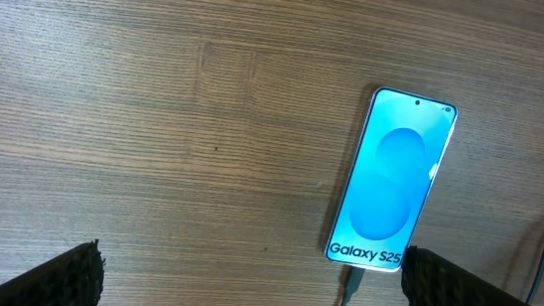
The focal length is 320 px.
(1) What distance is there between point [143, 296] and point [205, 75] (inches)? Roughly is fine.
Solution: 7
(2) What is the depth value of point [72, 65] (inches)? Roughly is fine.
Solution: 8
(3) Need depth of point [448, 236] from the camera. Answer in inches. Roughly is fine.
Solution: 11
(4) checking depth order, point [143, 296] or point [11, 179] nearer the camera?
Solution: point [11, 179]
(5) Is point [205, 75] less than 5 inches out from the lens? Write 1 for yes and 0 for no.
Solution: 0
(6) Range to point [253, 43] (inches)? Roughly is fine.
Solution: 9
